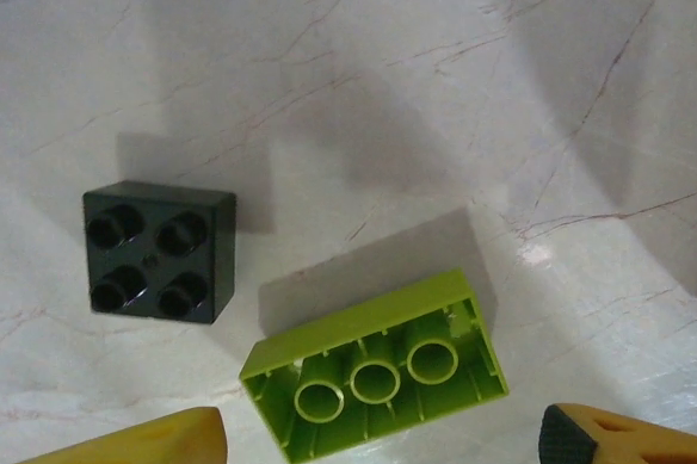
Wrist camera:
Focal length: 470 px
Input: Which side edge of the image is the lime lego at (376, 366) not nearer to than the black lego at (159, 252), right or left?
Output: left
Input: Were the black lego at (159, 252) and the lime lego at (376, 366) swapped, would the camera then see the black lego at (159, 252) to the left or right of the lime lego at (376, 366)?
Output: right
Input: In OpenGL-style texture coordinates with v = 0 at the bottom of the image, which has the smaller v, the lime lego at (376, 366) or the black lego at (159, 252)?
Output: the lime lego
